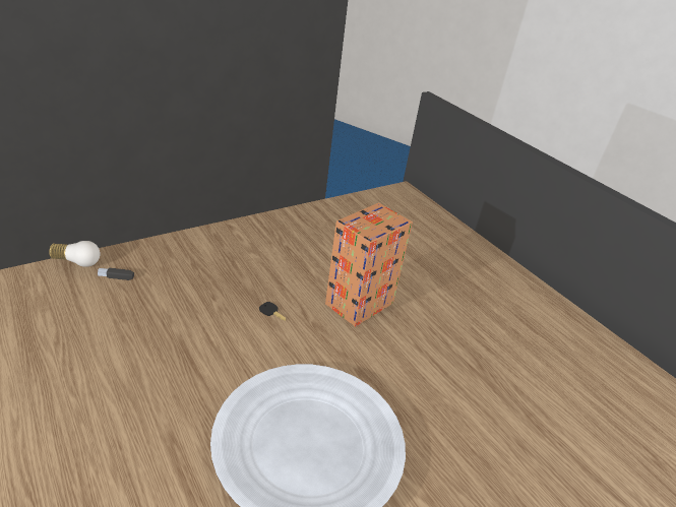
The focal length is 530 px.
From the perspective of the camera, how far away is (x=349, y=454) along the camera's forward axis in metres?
0.639

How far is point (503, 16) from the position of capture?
261.0 cm

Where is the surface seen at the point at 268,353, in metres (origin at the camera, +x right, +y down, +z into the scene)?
(-0.100, 0.144, 0.764)

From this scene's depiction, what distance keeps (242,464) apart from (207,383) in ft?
0.457

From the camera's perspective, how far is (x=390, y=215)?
801 mm

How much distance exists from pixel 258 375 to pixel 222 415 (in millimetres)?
77

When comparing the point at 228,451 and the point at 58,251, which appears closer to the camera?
the point at 228,451

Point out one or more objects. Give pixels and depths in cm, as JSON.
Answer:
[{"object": "plug", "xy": [116, 273], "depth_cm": 84.9}, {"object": "bulb", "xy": [76, 253], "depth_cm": 84.5}, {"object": "box", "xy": [366, 262], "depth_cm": 75.8}, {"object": "plate", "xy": [308, 448], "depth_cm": 63.9}]

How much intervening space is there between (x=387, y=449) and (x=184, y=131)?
0.925m

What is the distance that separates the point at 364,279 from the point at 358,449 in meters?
0.241

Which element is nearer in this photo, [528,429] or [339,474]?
[339,474]

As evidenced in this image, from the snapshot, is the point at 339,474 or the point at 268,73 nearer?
the point at 339,474

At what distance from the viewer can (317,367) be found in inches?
28.70

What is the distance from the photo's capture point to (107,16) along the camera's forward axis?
1.050m

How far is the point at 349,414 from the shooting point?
68.7cm

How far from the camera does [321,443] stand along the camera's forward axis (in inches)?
25.49

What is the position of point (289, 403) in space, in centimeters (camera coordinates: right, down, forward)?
(-6.4, 19.7, 69.0)

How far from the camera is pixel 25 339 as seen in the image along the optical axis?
729 mm
